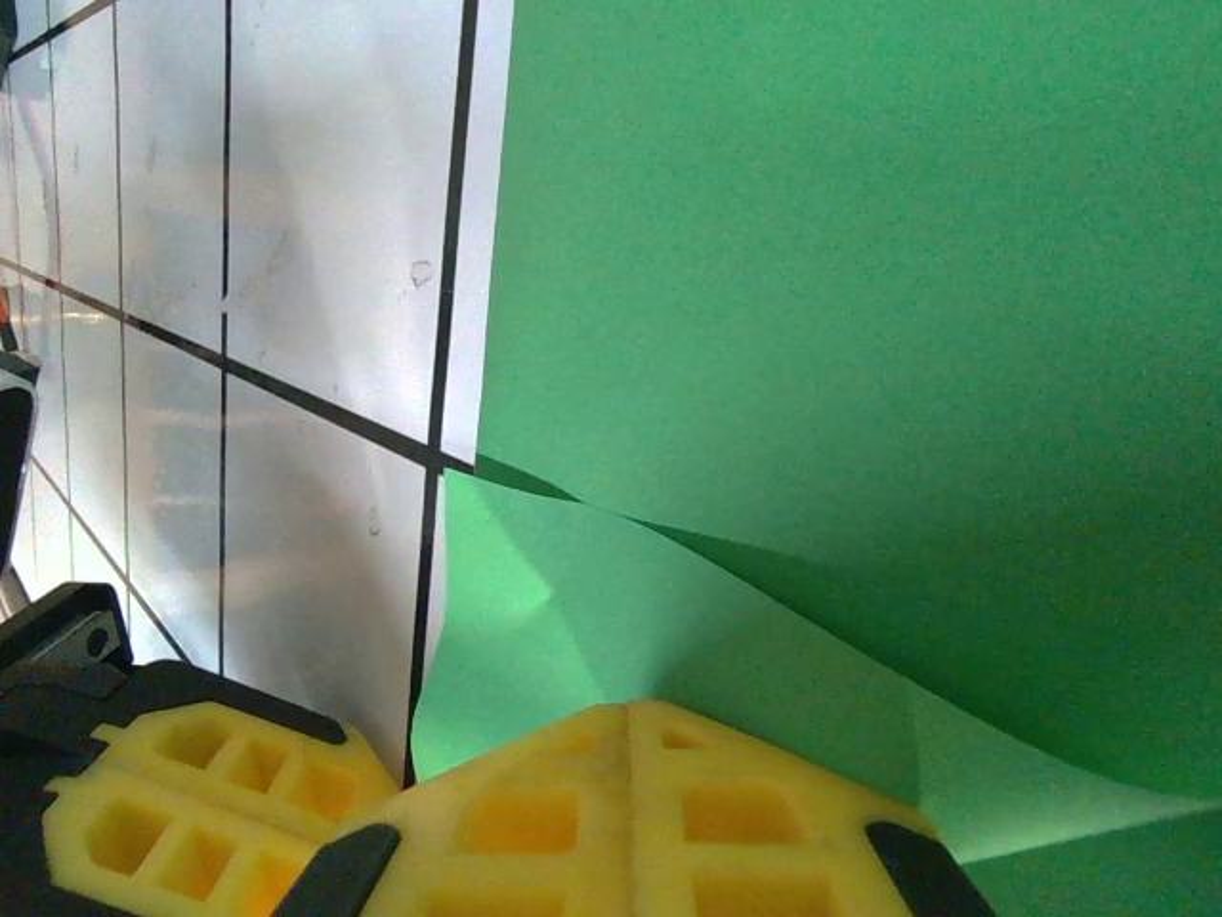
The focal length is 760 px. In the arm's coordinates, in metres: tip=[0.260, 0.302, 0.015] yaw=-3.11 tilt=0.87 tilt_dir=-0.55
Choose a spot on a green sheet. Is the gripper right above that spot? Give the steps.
Green sheet: at (860, 276)
Spot straight below the gripper: (652, 734)
Offset right in the image ~ 0.030 m
Offset up in the image ~ 0.053 m
Image right, in the arm's axes = (cos(yaw), sin(yaw)) = (cos(-3.11), sin(-3.11)) = (-1.000, -0.032)
Image up, in the arm's axes = (-sin(yaw), cos(yaw)) = (0.032, -1.000)
Move = offset right * image right + offset up * image up = 0.030 * (-1.000, -0.032) + 0.053 * (0.032, -1.000) = (-0.028, -0.054) m
Goal = tip + move = (0.260, 0.302) + (-0.028, -0.054) = (0.232, 0.248) m
Length of the move = sqrt((-0.028)**2 + (-0.054)**2) = 0.061 m
Lined up (within 0.02 m)? 0.061 >= 0.02, so no
